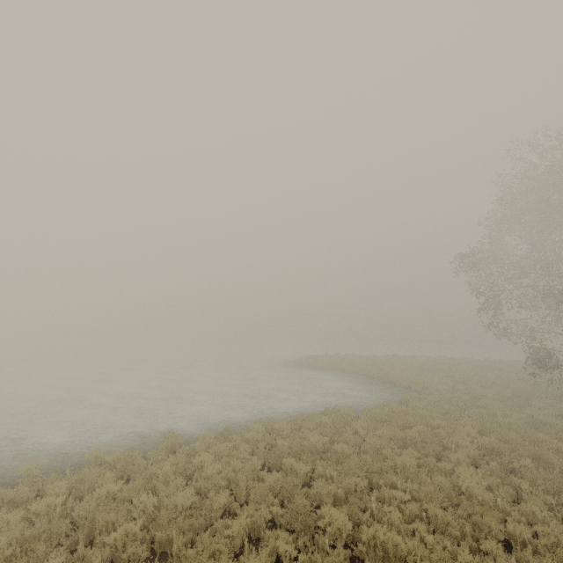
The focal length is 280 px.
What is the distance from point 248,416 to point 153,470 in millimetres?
6137

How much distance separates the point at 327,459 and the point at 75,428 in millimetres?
10315

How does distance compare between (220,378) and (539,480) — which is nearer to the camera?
(539,480)

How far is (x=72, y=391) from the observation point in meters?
17.2

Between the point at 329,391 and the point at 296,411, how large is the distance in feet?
17.3

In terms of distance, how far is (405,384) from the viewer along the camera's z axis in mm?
20969

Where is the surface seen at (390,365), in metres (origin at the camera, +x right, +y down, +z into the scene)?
(10.76, 8.32, 27.88)

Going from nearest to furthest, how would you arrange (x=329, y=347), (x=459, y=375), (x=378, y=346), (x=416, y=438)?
(x=416, y=438), (x=459, y=375), (x=329, y=347), (x=378, y=346)

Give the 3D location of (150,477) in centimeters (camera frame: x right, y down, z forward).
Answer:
(-364, 545, 784)

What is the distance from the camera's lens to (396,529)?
237 inches

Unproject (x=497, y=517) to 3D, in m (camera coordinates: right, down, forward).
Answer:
(4.65, 5.08, 6.05)

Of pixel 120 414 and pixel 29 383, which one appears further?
pixel 29 383

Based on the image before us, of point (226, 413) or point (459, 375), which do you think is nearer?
point (226, 413)

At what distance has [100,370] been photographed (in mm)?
23672

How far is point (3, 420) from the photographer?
12219mm

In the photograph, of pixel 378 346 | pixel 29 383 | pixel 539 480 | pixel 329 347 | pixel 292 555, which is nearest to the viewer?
pixel 292 555

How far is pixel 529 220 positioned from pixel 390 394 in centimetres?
1854

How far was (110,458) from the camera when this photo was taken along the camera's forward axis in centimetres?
795

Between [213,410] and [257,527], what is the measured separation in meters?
9.08

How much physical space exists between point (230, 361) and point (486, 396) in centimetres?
2262

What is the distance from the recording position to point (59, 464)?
866 cm

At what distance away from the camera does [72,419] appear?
499 inches

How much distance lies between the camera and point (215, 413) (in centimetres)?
1388
